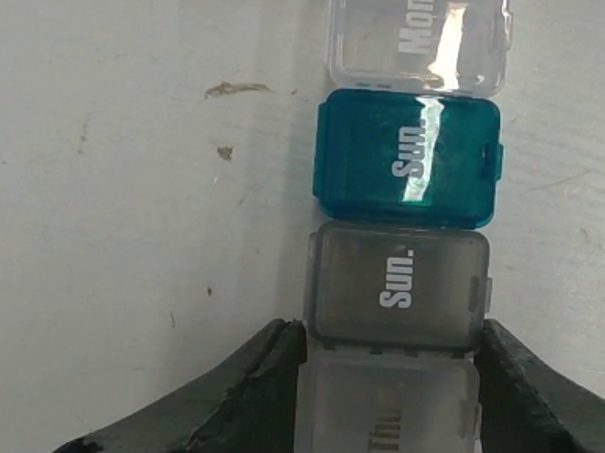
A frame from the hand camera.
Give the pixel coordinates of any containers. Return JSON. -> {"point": [408, 158]}
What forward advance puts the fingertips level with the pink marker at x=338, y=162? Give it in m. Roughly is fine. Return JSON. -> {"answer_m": null}
